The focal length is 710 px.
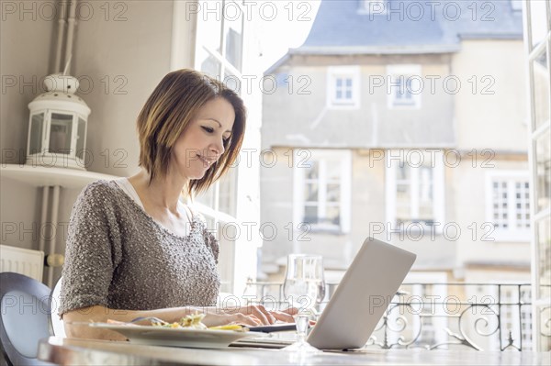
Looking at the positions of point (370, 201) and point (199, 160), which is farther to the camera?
point (370, 201)

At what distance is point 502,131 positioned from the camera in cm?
1301

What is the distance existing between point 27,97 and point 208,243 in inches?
41.9

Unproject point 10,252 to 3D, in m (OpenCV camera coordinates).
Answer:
(-0.85, 0.22, 2.27)

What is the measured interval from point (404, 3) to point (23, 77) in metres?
10.2

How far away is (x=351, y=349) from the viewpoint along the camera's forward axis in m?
1.22

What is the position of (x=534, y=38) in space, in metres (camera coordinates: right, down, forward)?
(1.14, -0.64, 3.11)

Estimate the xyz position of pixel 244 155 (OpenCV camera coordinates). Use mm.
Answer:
(-145, -130, 3320)

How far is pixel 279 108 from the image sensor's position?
13.8m

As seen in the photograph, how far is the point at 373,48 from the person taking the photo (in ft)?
43.9

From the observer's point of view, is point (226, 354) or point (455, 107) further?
point (455, 107)

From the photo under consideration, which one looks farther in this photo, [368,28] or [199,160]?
[368,28]

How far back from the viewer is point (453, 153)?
509 inches

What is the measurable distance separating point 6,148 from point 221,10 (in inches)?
43.0

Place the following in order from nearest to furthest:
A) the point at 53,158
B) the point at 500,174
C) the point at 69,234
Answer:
the point at 69,234 < the point at 53,158 < the point at 500,174

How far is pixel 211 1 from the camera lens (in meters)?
2.87

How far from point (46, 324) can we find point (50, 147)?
2.07ft

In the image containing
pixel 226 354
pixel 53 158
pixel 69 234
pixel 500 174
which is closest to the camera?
pixel 226 354

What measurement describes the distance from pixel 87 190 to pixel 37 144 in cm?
101

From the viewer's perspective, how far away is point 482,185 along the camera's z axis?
1271cm

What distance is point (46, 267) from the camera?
2459mm

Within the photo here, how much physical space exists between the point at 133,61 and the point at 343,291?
5.77ft

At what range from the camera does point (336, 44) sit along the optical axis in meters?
13.6
